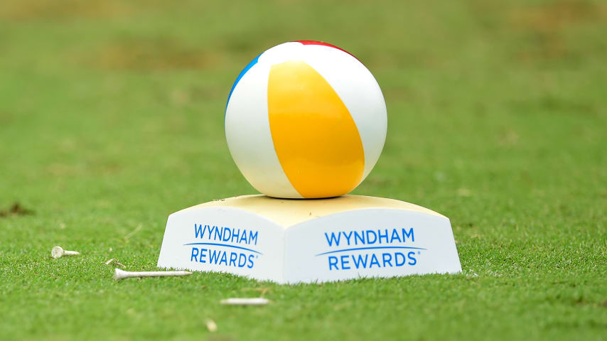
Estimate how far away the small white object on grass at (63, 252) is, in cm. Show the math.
Opposite edges: (51, 256), (79, 252)
Real size ~ 22.3 cm
Size in the image = sqrt((79 - 51)**2 + (256 - 252)**2) = 28 px
Focal length ~ 720 px
Distance = focal length * real size / size in the image = 720 * 22.3 / 28 = 573.4 cm
